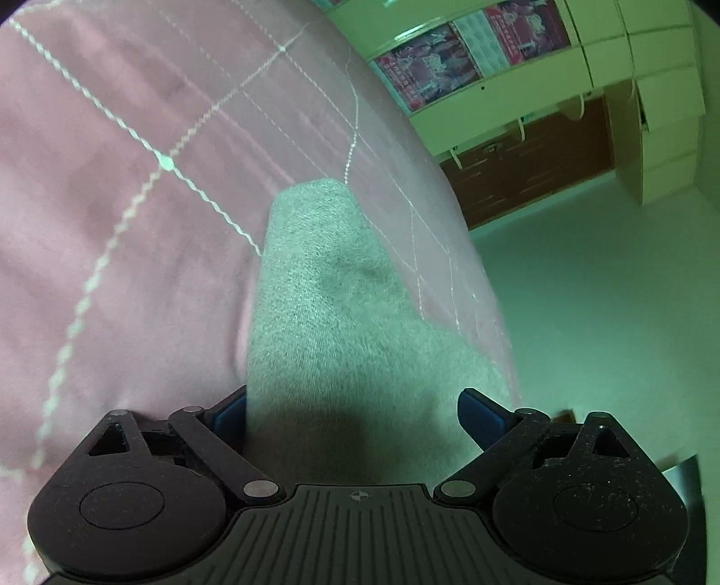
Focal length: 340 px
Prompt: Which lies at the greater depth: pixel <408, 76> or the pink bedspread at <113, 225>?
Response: pixel <408, 76>

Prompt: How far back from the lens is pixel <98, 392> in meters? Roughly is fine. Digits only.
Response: 0.07

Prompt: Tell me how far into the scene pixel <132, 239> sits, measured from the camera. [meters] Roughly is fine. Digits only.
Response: 0.10

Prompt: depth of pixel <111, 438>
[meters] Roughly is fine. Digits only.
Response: 0.07

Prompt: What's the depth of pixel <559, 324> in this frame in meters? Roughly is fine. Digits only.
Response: 2.24

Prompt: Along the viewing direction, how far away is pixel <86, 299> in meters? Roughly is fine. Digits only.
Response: 0.08

